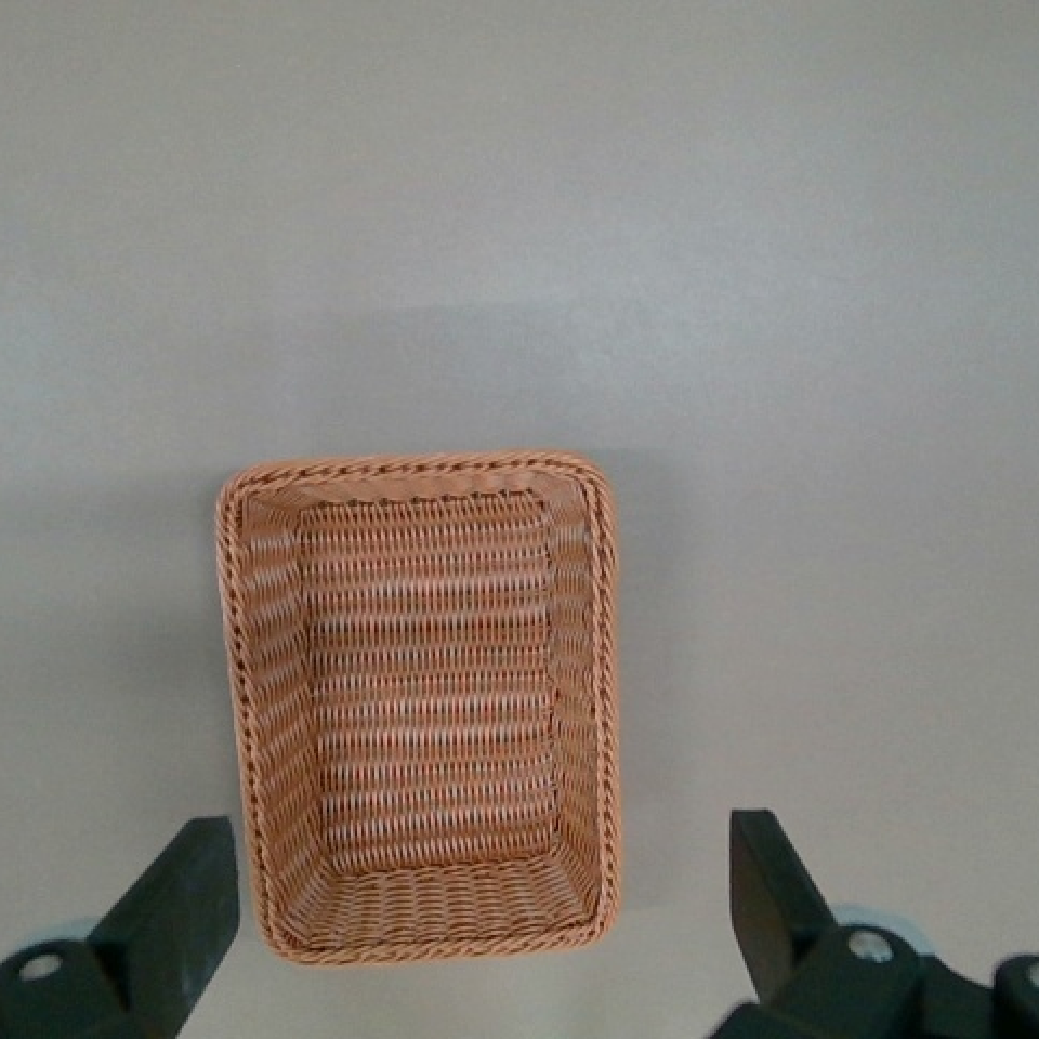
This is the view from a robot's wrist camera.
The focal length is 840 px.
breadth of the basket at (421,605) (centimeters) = 24
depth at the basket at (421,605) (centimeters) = 58
